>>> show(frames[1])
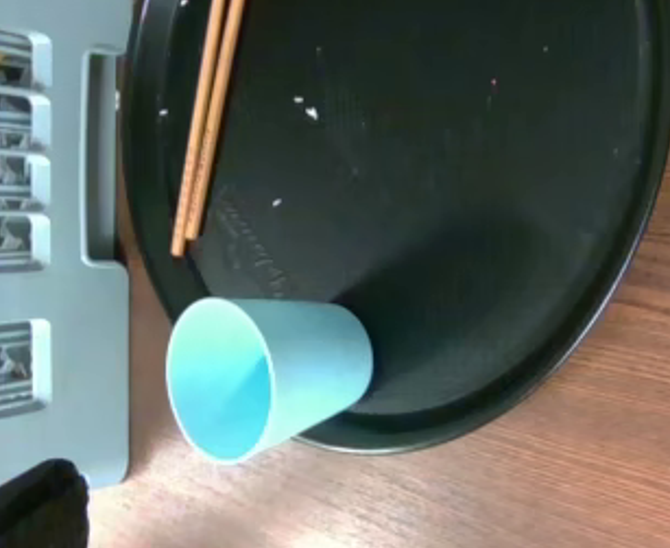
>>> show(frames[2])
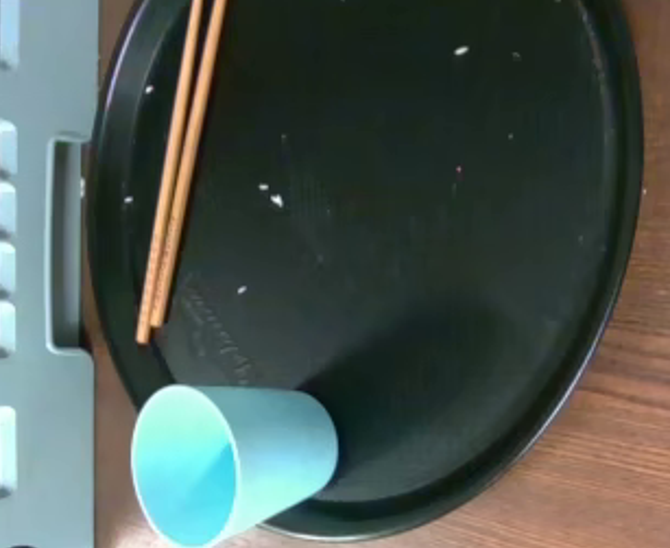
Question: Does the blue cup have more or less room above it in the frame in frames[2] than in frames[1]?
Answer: more

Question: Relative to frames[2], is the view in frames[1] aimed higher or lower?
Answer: lower

